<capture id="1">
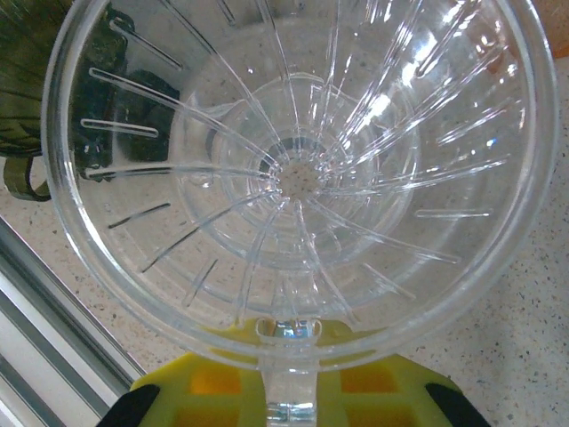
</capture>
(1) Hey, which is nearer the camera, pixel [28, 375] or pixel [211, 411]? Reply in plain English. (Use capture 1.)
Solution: Pixel [211, 411], it seems.
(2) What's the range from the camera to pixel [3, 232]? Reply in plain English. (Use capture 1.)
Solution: Looks like 257 mm.
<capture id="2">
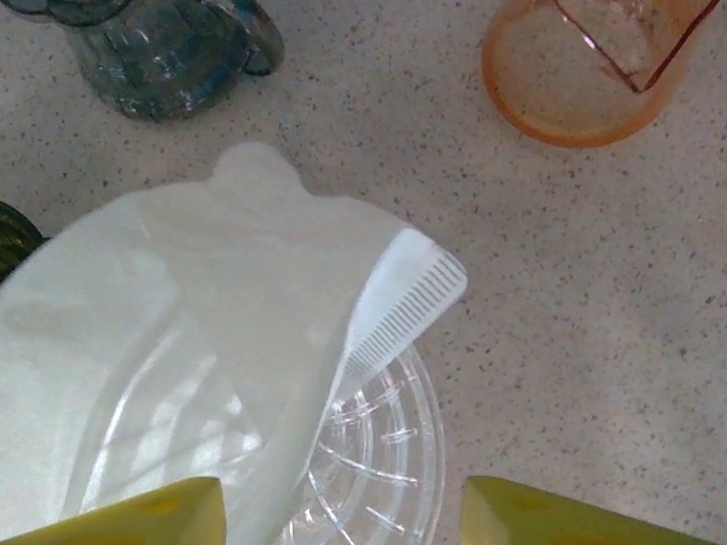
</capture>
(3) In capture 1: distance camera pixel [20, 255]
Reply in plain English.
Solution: Close to 254 mm.
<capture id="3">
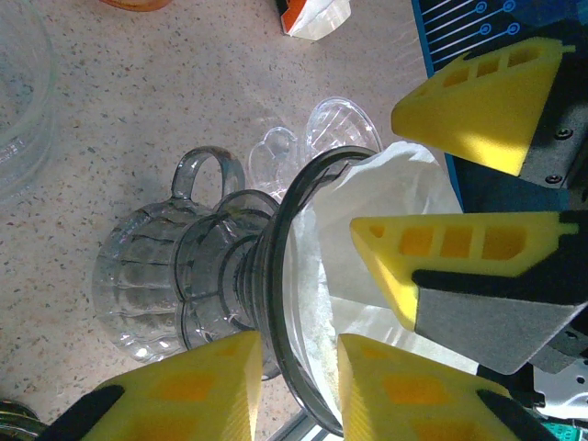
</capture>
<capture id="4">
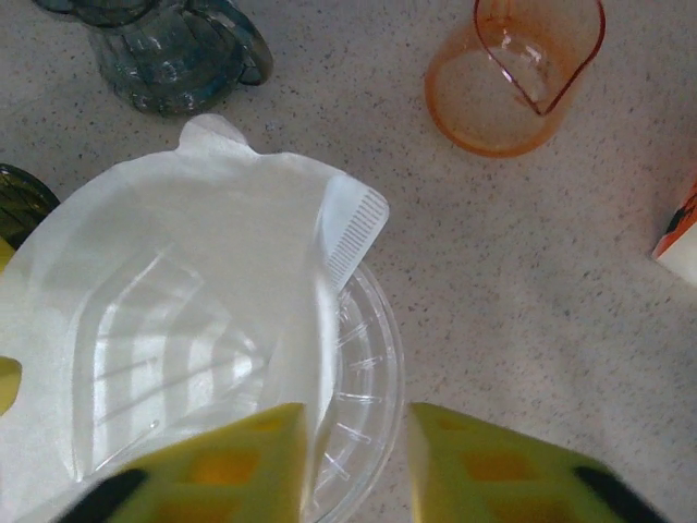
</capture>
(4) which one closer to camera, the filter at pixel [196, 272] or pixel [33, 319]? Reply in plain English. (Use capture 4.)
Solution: Pixel [33, 319] is the nearer one.
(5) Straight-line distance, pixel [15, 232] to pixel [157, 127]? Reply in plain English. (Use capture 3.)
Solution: approx 114 mm
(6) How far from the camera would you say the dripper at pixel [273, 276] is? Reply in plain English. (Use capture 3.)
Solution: Estimated at 96 mm.
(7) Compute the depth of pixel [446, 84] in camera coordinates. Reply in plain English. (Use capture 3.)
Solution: 148 mm, roughly.
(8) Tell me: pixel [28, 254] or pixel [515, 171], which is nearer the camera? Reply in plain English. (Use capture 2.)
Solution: Pixel [28, 254] is closer.
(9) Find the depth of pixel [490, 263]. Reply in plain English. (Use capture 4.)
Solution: Around 304 mm.
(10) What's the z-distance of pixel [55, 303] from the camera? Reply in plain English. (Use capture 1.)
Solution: 249 mm.
